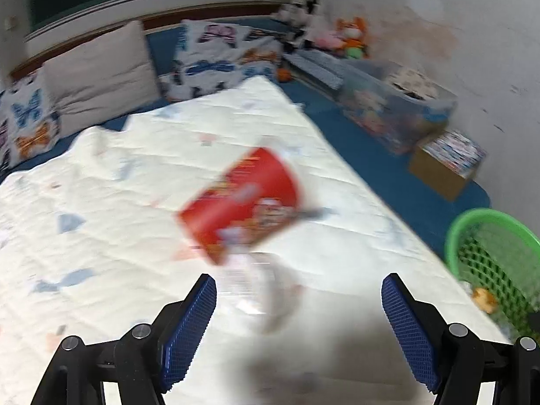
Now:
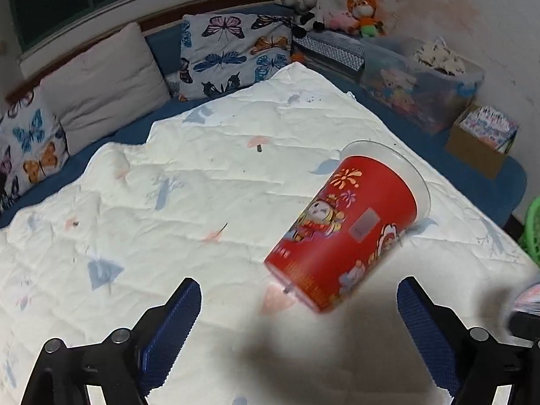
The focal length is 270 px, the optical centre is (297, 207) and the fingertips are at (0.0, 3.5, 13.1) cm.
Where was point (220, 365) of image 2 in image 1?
[132, 293]
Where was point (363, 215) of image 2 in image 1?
[248, 186]
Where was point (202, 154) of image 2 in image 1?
[162, 143]
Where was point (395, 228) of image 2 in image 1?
[277, 203]
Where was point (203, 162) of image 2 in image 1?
[162, 150]
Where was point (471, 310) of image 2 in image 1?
[351, 290]
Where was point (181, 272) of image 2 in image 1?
[124, 226]
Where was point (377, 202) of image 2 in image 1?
[263, 179]
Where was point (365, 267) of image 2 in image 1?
[248, 230]
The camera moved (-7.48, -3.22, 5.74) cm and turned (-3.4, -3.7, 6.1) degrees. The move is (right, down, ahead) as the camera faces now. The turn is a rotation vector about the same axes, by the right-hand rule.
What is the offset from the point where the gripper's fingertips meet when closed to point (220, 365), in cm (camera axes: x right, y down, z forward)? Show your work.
In image 1: (132, 293)
Lens distortion: large, but it has little effect on this depth
Without the rotation = (132, 293) rotated by (3.4, 3.7, -6.1) degrees = (166, 288)
Parallax in y = 288 − 365 = -77 px
Pixels from centre = 288 − 207 = 81 px
Depth = (focal length × move down − pixels from centre × move ahead) ÷ parallax = (270 × (-3.22) − 81 × 5.74) ÷ (-77) = (-869.4 − 464.94) ÷ (-77) = -1334.34 ÷ (-77) = 17.3 cm
Right of the camera ≈ -5.8 cm
Down from the camera ≈ 11.9 cm
Offset = (right, down, depth) − fingertips = (-5.8, 11.9, 17.3) − (0.0, 3.5, 13.1) = (-5.8, 8.4, 4.2) cm
Between the fingers? no
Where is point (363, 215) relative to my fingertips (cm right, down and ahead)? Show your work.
In image 1: (248, 186)
Lens distortion: small
Without the rotation = (248, 186) rotated by (3.4, 3.7, -6.1) degrees = (263, 174)
Parallax in x = 263 − 363 = -100 px
Pixels from centre = 263 − 297 = -34 px
Depth = (focal length × move right − pixels from centre × move ahead) ÷ parallax = (270 × (-7.48) − (-34) × 5.74) ÷ (-100) = (-2019.6 − (-195.16)) ÷ (-100) = -1824.44 ÷ (-100) = 18.2 cm
Right of the camera = (x − centre x) × depth ÷ focal length = (363 − 297) × 18.2 ÷ 270 = 4.4 cm
Down from the camera = (y − centre y) × depth ÷ focal length = (215 − 207) × 18.2 ÷ 270 = 0.5 cm
Offset = (right, down, depth) − fingertips = (4.4, 0.5, 18.2) − (0.0, 3.5, 13.1) = (4.4, -3.0, 5.1) cm
Between the fingers? no
